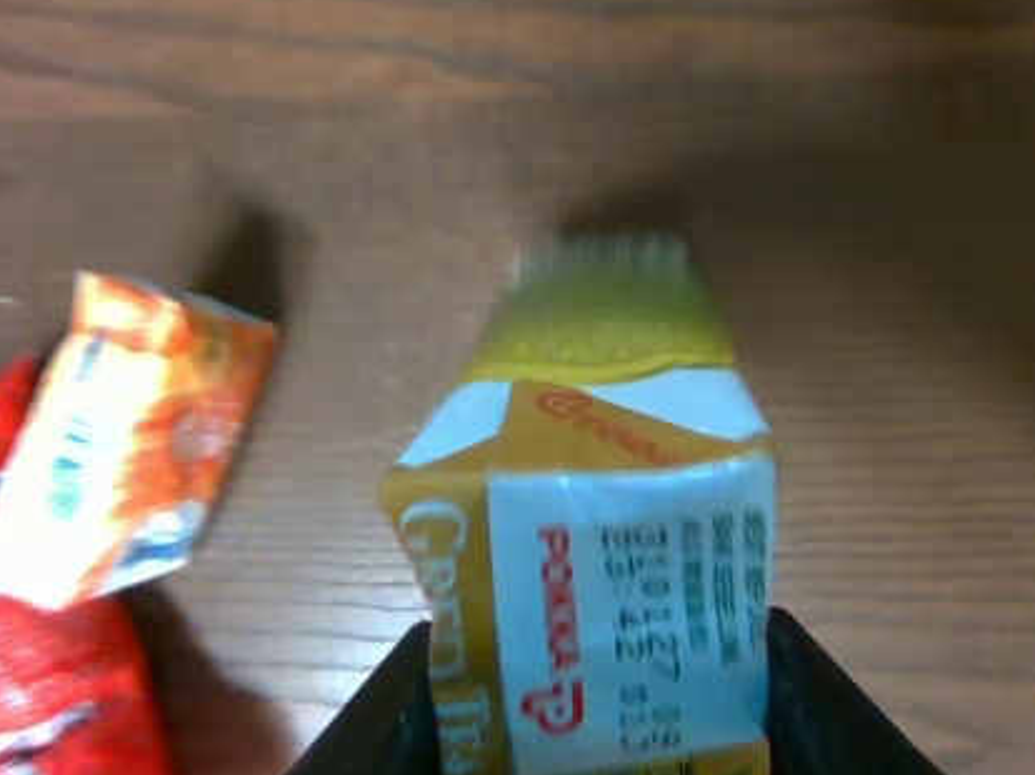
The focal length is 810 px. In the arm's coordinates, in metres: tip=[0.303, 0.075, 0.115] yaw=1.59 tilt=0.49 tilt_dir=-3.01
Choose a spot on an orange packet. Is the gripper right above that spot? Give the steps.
Orange packet: at (161, 358)
Spot straight below the gripper: (583, 687)
Error right in the picture: about -0.098 m
Error up in the picture: about 0.046 m
Picture right, in the arm's axes = (cos(yaw), sin(yaw)) = (cos(1.59), sin(1.59)) = (-0.019, 1.000)
Picture up, in the arm's axes = (-sin(yaw), cos(yaw)) = (-1.000, -0.019)
Move = error right * picture right + error up * picture up = -0.098 * (-0.019, 1.000) + 0.046 * (-1.000, -0.019) = (-0.044, -0.099) m
New position = tip + move = (0.303, 0.075) + (-0.044, -0.099) = (0.259, -0.024) m
Length of the move = sqrt((-0.044)^2 + (-0.099)^2) = 0.108 m
Lined up (within 0.02 m)? 0.108 >= 0.02, so no
